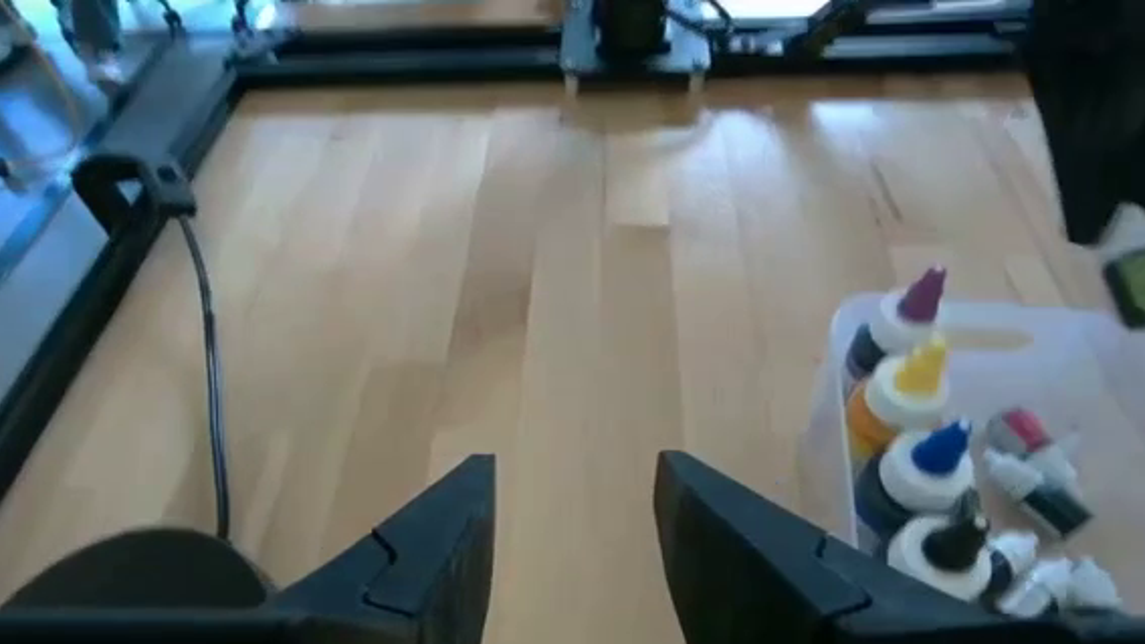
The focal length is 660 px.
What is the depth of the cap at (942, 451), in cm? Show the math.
True size ~ 2.1 cm
Endpoints: (920, 468), (970, 431)
Size in the image = sqrt((970 - 920)**2 + (468 - 431)**2) = 62 px
Depth = focal length * true size / size in the image = 660 * 2.1 / 62 = 22.4 cm
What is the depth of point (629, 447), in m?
0.360
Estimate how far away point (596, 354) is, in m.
0.400
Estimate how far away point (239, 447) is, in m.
0.383
